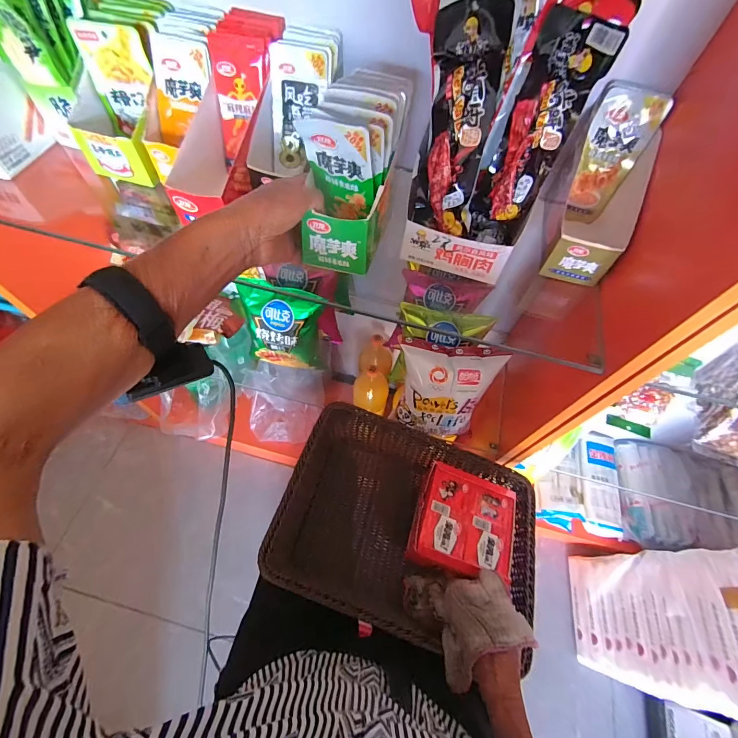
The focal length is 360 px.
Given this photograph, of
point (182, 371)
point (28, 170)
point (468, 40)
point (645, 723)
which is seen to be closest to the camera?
point (182, 371)

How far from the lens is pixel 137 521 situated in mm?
1127

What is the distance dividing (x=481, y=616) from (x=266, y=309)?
0.543m

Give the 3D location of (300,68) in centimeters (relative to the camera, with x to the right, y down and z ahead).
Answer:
(-8.2, -36.4, 43.7)

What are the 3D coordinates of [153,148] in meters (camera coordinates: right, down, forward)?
(-0.271, -0.277, 0.453)

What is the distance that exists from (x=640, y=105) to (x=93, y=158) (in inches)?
26.67

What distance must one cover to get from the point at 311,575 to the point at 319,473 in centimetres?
15.2

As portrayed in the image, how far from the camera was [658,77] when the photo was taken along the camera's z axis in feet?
1.269

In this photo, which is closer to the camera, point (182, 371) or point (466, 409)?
point (182, 371)

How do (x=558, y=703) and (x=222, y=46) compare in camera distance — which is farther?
(x=558, y=703)

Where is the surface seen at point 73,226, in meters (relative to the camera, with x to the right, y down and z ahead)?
(-0.568, -0.273, 0.694)

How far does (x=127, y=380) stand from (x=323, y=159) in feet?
0.857

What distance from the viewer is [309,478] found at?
591mm

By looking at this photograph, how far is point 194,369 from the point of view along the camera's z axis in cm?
32.1

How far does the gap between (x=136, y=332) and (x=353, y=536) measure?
0.497 m

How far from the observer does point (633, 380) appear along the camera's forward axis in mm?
394

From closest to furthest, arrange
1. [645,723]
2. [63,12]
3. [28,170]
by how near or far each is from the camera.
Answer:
[63,12] < [28,170] < [645,723]

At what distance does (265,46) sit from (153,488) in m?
1.205

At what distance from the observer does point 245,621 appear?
0.540 metres

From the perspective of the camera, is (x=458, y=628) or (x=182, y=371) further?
(x=458, y=628)

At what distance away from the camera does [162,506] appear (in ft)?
3.799

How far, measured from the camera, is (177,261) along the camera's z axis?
26.9cm

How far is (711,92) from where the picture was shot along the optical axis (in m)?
0.365
